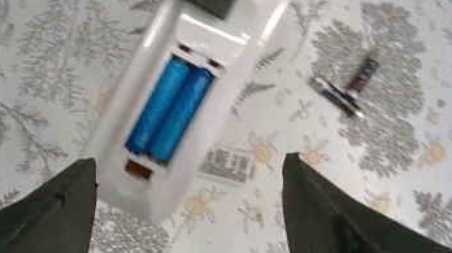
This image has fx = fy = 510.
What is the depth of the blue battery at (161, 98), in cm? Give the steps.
Real size ~ 4.2 cm
Opposite edges: (134, 152), (182, 61)
Size in the image = sqrt((182 - 134)**2 + (152 - 61)**2) = 103 px
Distance from the camera = focal length * real size / size in the image = 510 * 4.2 / 103 = 20.8 cm
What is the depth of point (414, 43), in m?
0.39
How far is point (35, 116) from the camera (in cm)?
34.8
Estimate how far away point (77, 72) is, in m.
0.35
